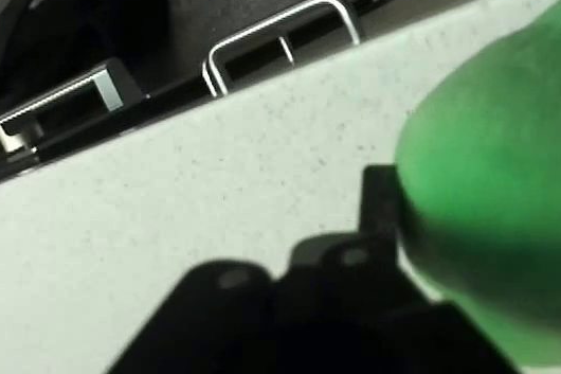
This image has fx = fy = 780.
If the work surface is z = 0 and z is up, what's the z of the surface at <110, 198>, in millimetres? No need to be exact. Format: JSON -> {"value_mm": 0}
